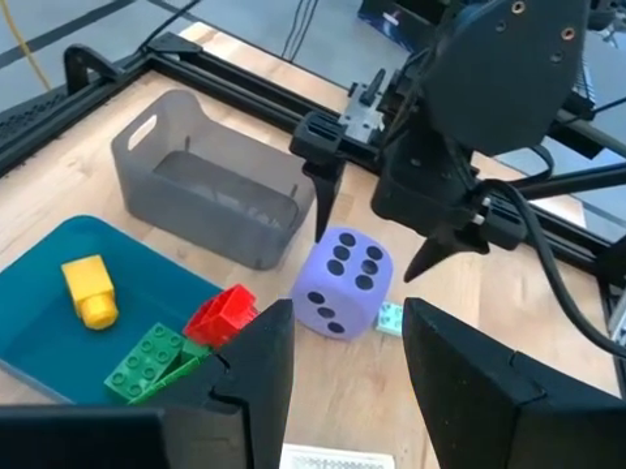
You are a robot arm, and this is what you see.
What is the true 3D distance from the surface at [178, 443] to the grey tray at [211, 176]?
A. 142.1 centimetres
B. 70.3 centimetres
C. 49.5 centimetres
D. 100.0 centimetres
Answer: C
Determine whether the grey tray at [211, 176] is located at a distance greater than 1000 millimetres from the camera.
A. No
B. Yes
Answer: A
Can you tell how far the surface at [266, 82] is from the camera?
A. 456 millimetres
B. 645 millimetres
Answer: B
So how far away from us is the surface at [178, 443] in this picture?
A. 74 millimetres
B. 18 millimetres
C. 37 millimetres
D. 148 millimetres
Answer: C
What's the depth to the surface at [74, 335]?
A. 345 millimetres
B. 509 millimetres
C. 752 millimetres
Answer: A
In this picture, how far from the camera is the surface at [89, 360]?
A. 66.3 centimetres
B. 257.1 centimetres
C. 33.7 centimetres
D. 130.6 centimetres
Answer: C
